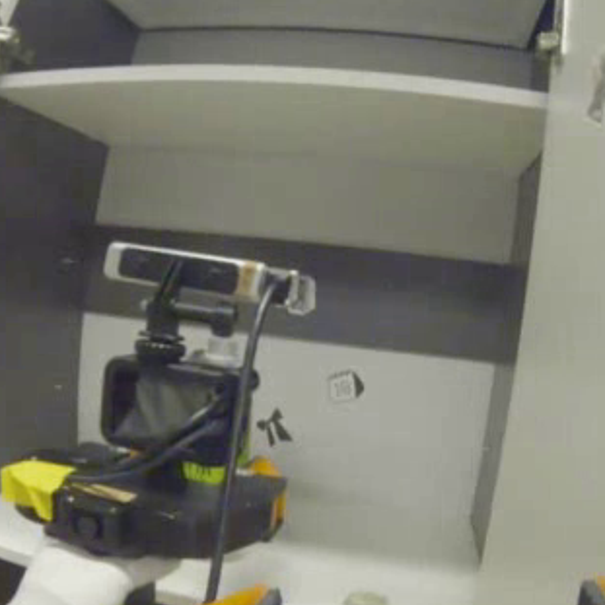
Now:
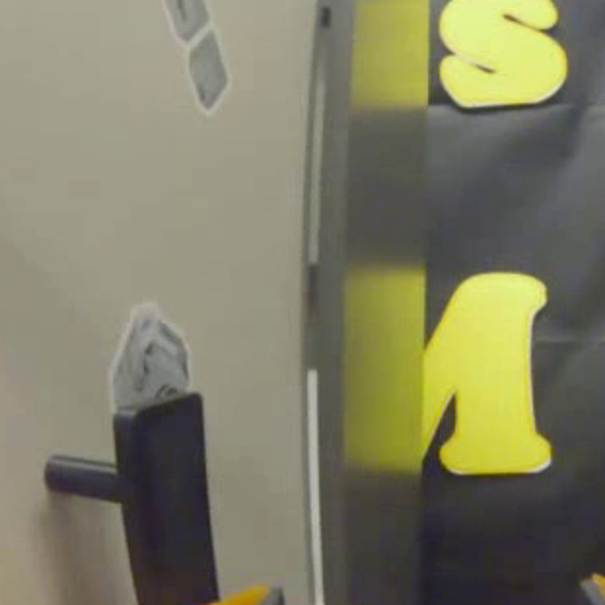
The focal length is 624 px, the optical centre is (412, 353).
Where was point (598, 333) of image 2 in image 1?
out of view
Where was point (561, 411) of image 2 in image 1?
hidden
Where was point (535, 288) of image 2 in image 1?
hidden
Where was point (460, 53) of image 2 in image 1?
hidden
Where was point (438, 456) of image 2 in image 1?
hidden
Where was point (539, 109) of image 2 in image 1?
hidden
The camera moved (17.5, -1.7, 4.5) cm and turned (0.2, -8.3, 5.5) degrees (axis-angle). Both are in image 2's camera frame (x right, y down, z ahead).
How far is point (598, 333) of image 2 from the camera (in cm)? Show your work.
Same point in image 1: out of view, so can't triangulate
Estimated depth ≈ 73.2 cm
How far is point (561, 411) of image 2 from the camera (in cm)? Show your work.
Same point in image 1: hidden, so can't triangulate
Estimated depth ≈ 74.8 cm
